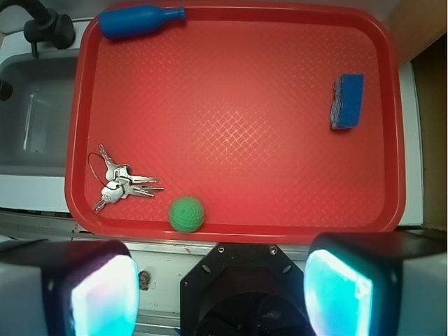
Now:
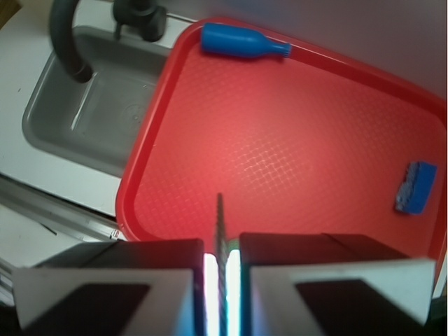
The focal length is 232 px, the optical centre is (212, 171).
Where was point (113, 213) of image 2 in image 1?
[68, 209]
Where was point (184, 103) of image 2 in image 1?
[105, 92]
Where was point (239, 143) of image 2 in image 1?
[164, 112]
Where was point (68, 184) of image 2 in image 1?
[27, 196]
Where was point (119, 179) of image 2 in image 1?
[67, 178]
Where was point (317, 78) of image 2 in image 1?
[221, 30]
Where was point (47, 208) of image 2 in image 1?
[15, 223]
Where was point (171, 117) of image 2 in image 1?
[96, 108]
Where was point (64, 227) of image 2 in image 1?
[32, 234]
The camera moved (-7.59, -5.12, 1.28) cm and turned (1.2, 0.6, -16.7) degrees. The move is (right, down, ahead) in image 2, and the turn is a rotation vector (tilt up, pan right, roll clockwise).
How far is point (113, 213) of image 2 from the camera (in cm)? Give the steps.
Same point in image 1: (68, 209)
Lens distortion: too large to triangulate
Depth ≈ 28.2 cm
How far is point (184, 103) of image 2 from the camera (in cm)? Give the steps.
Same point in image 1: (105, 92)
Lens distortion: small
With the camera's turn undone = (105, 92) rotated by (-1.2, -0.6, 16.7) degrees = (129, 69)
Disparity in x = 129 - 184 = -55 px
Pixels from centre = 129 - 212 = -83 px
Depth = (focal length · move right - pixels from centre · move ahead) / disparity = (232 · (-7.59) - (-83) · 1.28) / (-55) = (-1760.88 - (-106.24)) / (-55) = -1654.64 / (-55) = 30.1 cm
